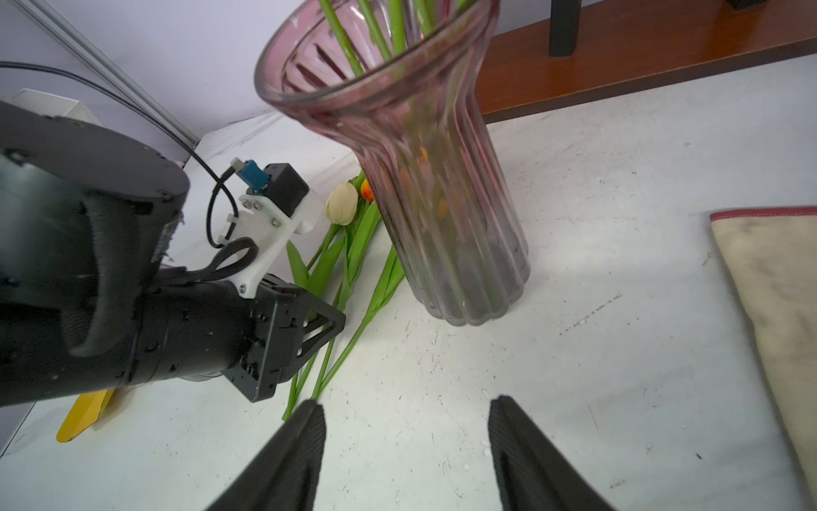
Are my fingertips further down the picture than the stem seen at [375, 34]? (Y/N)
Y.
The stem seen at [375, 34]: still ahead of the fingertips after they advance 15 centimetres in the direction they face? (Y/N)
N.
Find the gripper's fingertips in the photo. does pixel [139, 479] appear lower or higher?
Lower.
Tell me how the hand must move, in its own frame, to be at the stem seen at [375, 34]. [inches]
Left by 0.6 inches / up by 4.4 inches / forward by 3.8 inches.
